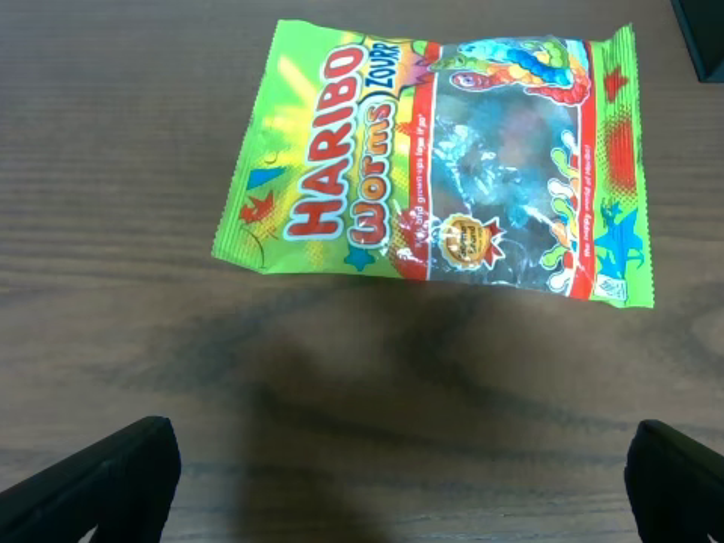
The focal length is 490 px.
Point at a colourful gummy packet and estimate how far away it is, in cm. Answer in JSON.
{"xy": [441, 165], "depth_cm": 20.7}
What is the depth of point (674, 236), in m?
0.228
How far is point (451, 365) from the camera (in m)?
0.201
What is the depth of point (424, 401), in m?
0.195
